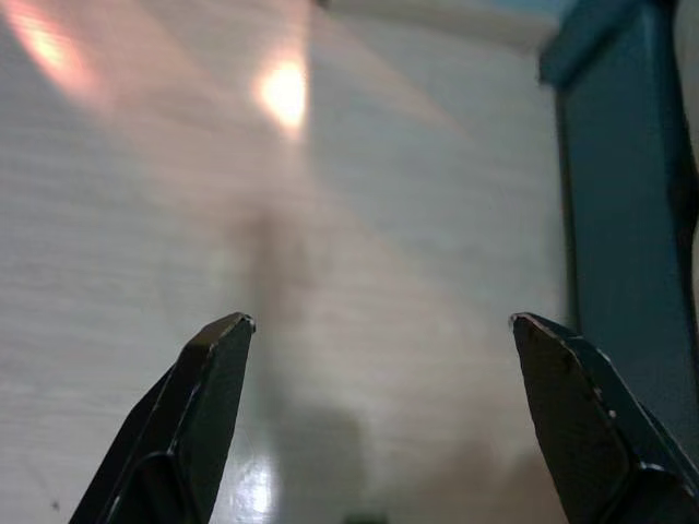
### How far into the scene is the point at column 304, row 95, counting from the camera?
77.9 cm

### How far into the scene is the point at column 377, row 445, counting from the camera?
56.4 cm

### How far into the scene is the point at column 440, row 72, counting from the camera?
84.9 cm

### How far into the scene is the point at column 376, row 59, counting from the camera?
83.7 cm

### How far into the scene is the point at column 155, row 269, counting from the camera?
62.1 cm

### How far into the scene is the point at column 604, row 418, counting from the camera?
7.2 cm

